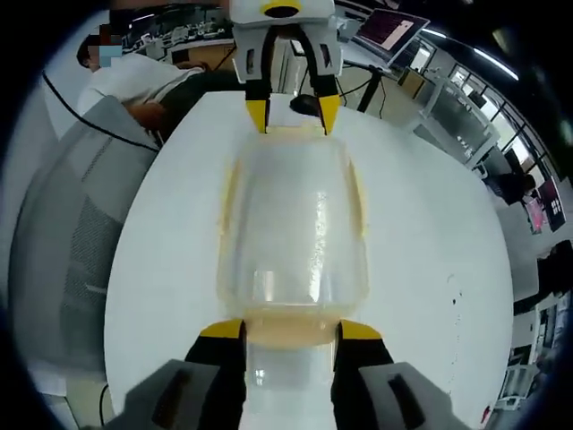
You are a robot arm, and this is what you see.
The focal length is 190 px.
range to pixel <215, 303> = 19.8 centimetres
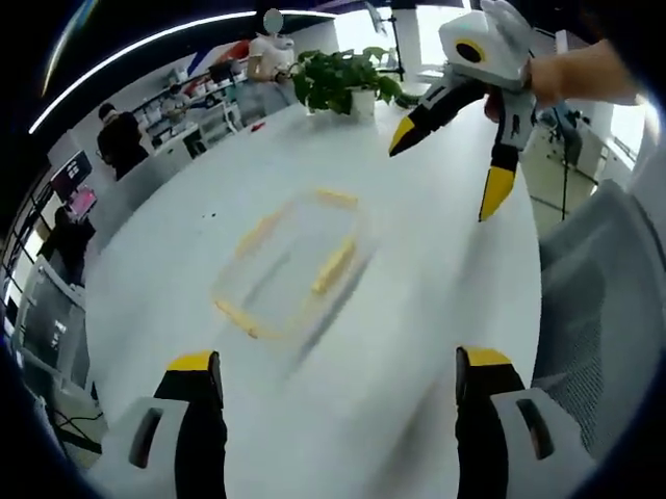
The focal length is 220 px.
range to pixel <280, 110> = 106.1 centimetres
